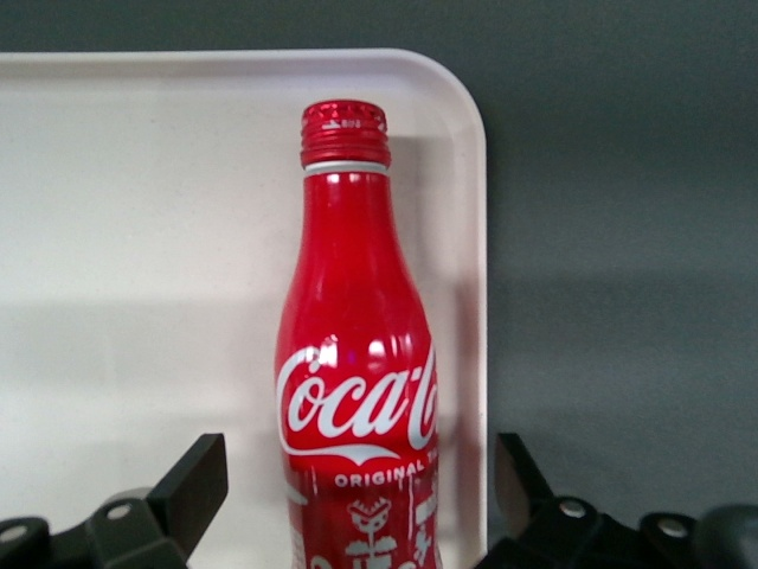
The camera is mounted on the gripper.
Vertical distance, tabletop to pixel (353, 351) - 5.6 centimetres.
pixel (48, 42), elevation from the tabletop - 0.0 centimetres.
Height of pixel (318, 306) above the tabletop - 5.0 centimetres.
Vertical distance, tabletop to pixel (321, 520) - 5.3 centimetres.
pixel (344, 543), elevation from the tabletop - 5.5 centimetres.
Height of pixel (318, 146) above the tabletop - 4.4 centimetres.
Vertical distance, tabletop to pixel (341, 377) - 5.6 centimetres.
